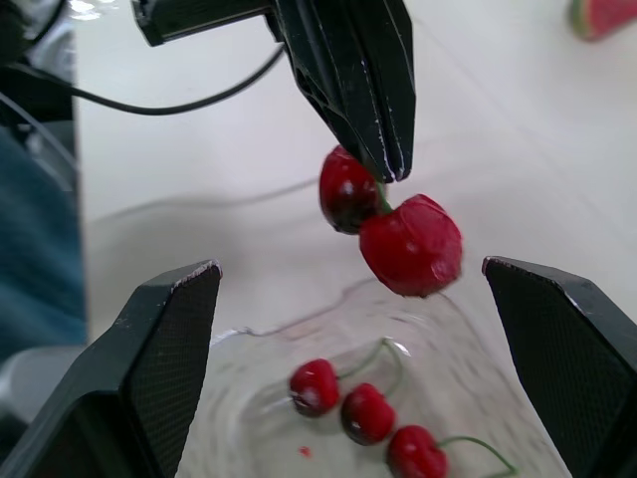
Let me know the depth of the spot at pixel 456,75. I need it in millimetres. approximately 391 millimeters
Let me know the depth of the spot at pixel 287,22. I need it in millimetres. approximately 98 millimeters
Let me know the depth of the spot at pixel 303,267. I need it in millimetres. approximately 285 millimeters
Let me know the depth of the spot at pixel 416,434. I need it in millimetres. approximately 208 millimeters
